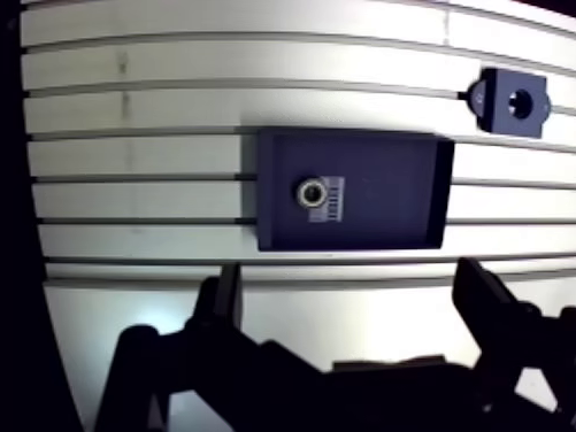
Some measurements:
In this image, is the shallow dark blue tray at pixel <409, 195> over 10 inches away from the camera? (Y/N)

Y

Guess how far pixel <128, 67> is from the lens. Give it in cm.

41.8 centimeters

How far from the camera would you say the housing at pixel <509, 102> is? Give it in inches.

18.3 inches

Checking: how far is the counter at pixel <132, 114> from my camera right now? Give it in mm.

435 millimeters

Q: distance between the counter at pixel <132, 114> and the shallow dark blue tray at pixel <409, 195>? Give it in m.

0.315 meters

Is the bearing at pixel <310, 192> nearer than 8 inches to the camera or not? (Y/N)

N

